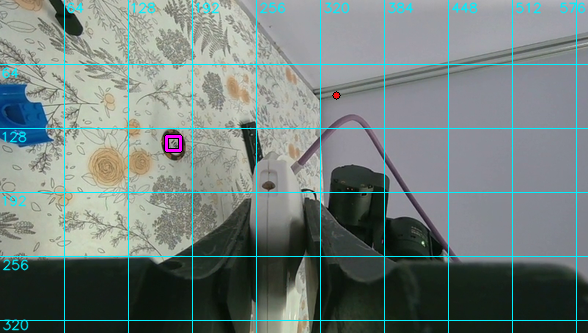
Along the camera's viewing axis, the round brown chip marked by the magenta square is sixteen inches out.
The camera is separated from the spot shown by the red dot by forty-one inches.
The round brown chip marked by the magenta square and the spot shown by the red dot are twenty-nine inches apart.
